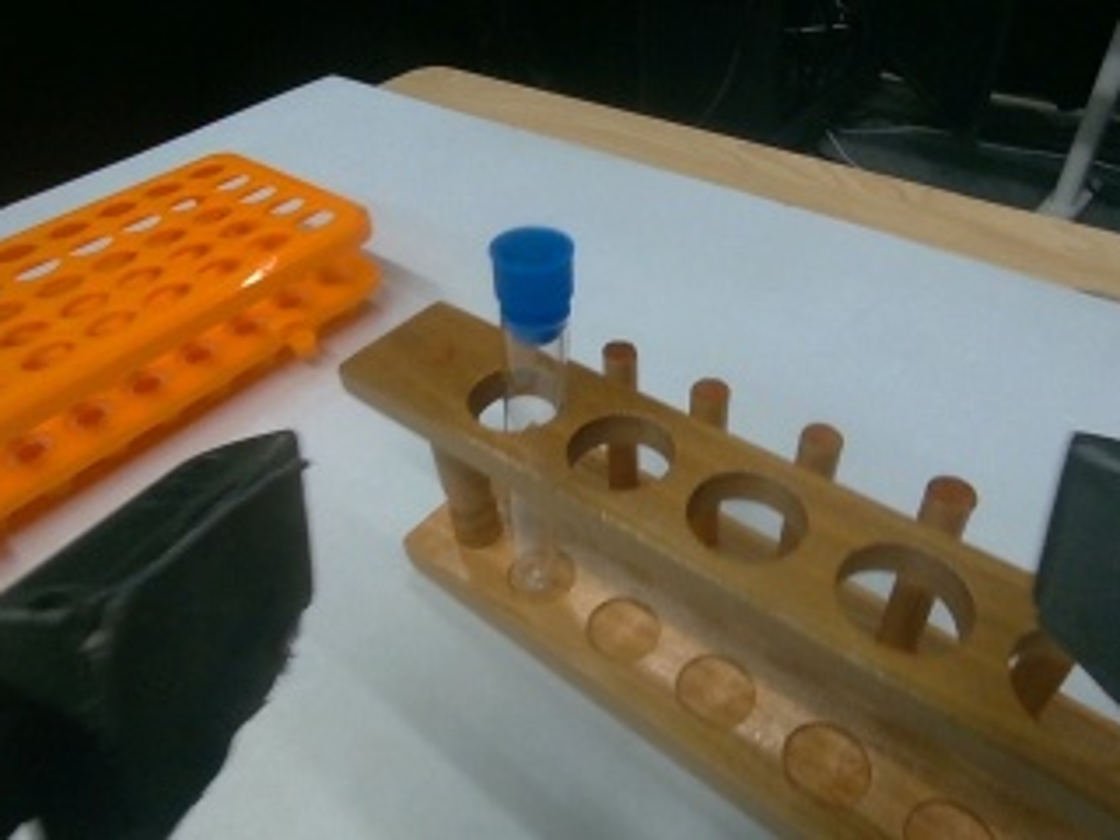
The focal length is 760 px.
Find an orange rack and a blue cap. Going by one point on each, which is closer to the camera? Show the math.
Orange rack: at (40, 348), depth ≈ 26.6 cm
Blue cap: at (530, 250), depth ≈ 14.5 cm
Compare the depths: 14.5 < 26.6
Answer: blue cap
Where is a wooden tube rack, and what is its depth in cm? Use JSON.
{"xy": [985, 764], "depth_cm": 11.6}
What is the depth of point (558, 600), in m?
0.216
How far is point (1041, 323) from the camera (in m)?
0.315
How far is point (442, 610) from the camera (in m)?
0.234
